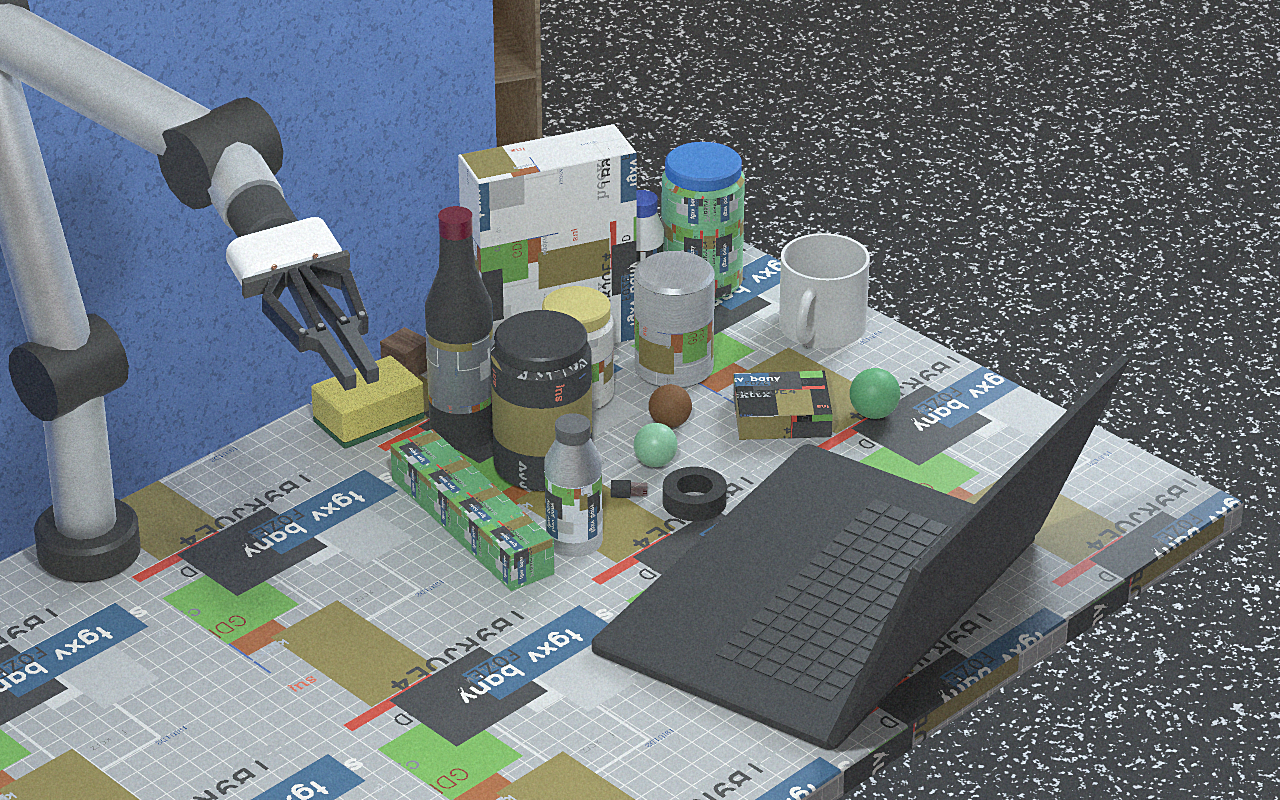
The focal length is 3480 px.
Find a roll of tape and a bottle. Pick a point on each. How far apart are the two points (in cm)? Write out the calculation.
Roll of tape: pixel (691, 503), depth ≈ 305.7 cm
Bottle: pixel (573, 488), depth ≈ 298.2 cm
Offset across the image ≈ 10.3 cm
Depth offset = 305.7 − 298.2 = 7.5 cm
Straight-line distance = √(offset across the image² + depth offset²) = √(10.3² + 7.5²) = 12.7 cm
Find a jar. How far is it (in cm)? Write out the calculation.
Location: (706, 209)
Edge pixels: (662, 221), (743, 221)
Size in the image = 743 − 662 = 81 px
Real size ≈ 7.7 cm
Depth = focal length × real size / size in the image = 3480 × 7.7 / 81 = 330.8 cm
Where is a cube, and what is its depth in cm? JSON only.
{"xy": [406, 350], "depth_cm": 323.3}
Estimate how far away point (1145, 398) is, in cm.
466.3
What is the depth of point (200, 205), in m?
2.755
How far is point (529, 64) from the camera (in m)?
4.934
